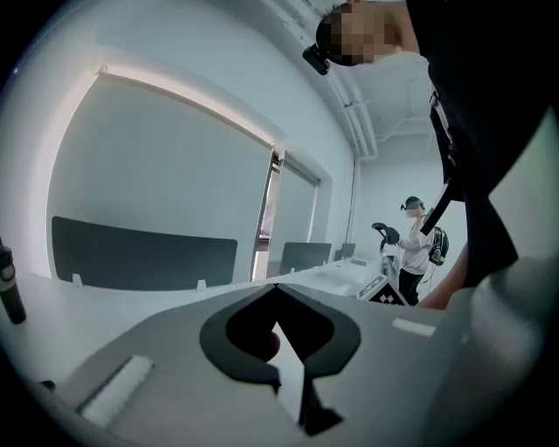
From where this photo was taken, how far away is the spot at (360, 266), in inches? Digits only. 58.1
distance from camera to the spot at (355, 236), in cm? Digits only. 216.6
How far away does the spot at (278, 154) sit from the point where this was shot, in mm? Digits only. 1070
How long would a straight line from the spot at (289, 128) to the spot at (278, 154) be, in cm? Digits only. 27.4
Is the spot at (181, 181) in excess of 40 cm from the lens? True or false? True
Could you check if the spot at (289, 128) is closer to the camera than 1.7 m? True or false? True
